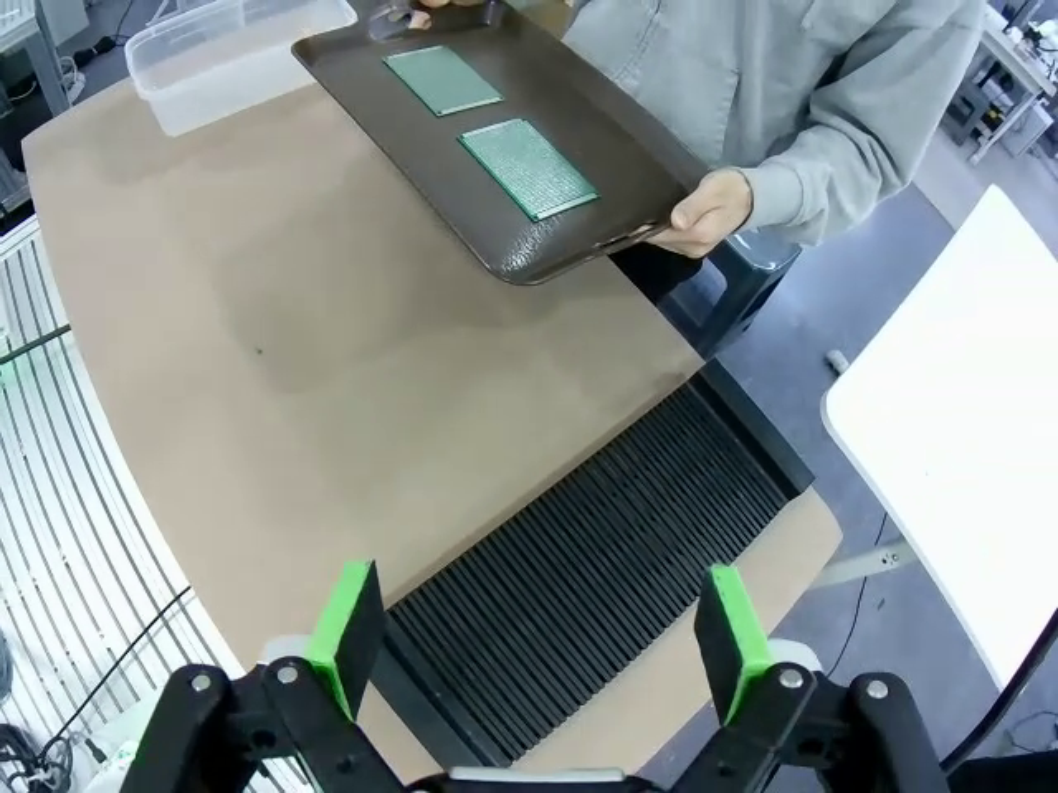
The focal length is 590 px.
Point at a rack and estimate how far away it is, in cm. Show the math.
Position in the image: (612, 562)
Edges: (529, 505), (647, 646)
Size in pixels = √((647 - 529)² + (646 - 505)²) = 184 px
Actual size ≈ 17.8 cm
Distance = focal length · actual size / size in pixels = 590 · 17.8 / 184 = 57.1 cm
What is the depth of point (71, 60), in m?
1.68
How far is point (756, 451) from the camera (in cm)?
61.9
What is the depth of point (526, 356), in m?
0.64
